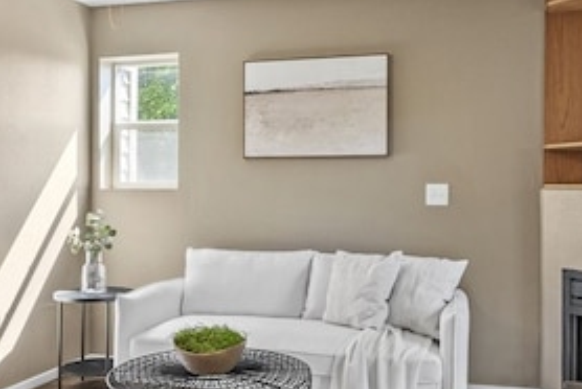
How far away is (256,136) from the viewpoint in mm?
4173

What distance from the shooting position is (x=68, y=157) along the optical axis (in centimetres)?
431

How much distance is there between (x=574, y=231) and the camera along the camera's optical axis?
11.1ft

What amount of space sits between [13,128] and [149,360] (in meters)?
1.83

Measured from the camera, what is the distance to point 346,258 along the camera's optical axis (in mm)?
3664

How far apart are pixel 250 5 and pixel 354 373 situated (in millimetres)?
2504

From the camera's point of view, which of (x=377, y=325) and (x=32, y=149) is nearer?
(x=377, y=325)

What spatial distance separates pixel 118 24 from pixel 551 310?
3.40 meters

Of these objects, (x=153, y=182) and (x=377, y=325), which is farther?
(x=153, y=182)

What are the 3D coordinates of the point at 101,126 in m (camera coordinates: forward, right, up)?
(4.54, -1.33, 0.48)

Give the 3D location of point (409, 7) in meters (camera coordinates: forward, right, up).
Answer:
(3.93, 0.74, 1.16)

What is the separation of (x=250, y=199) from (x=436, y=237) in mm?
1239

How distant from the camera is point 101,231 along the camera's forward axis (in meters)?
4.01

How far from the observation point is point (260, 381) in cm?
246

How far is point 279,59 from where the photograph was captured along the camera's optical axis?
415 centimetres

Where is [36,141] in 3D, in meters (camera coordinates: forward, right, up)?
(4.00, -1.58, 0.33)

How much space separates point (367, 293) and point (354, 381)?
0.56 meters

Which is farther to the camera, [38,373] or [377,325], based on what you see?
[38,373]

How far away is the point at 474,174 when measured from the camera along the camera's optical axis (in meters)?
3.81

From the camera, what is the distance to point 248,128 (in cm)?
419

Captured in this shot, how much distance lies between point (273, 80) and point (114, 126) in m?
1.26
